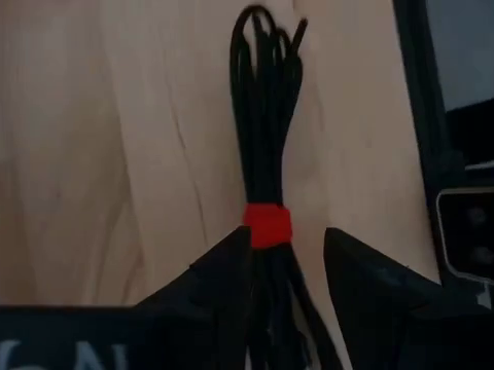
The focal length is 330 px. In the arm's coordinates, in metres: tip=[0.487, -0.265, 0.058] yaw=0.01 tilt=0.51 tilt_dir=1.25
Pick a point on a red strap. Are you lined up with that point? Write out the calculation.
Red strap: pixel (266, 226)
Spot straight below the gripper: (272, 243)
Offset right in the picture ≈ -0.003 m
Offset up in the picture ≈ 0.007 m
Picture right, in the arm's axes = (cos(yaw), sin(yaw)) = (cos(0.01), sin(0.01)) = (1.000, 0.010)
Picture up, in the arm's axes = (-sin(yaw), cos(yaw)) = (-0.010, 1.000)
Move = offset right × picture right + offset up × picture up = -0.003 × (1.000, 0.010) + 0.007 × (-0.010, 1.000) = (-0.003, 0.007) m
Goal = tip + move = (0.487, -0.265) + (-0.003, 0.007) = (0.484, -0.258) m
Length of the move = √((-0.003)² + 0.007²) = 0.008 m
Lined up (within 0.02 m)? 0.008 < 0.02, so yes
